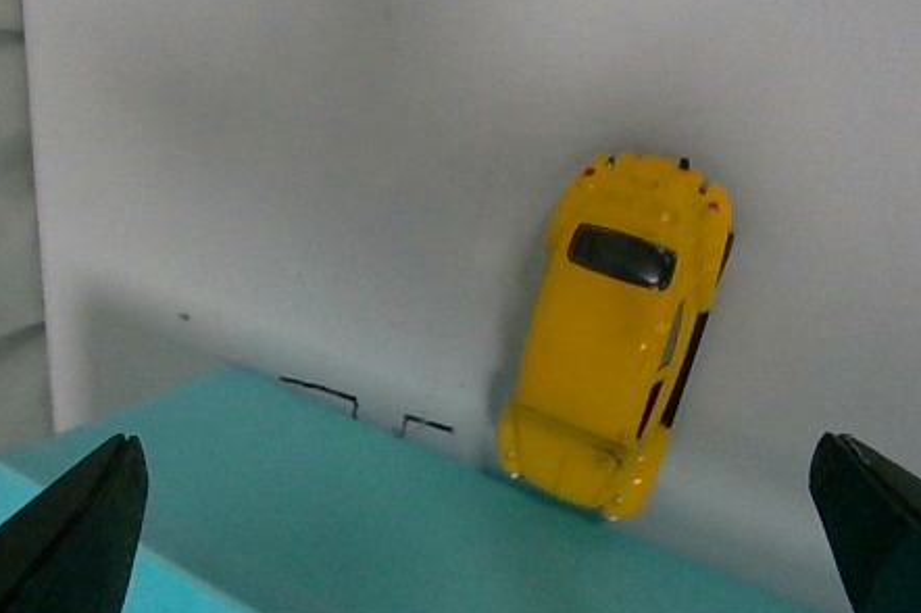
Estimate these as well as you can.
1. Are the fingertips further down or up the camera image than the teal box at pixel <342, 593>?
Up
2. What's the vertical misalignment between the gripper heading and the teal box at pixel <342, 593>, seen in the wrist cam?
Down: 108 millimeters
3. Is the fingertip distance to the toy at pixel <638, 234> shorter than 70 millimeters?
No
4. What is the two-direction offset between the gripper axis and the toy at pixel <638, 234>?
Right: 53 millimeters, down: 28 millimeters
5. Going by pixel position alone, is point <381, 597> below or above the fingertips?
Below
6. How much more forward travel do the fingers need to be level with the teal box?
64 millimeters
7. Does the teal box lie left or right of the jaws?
Left
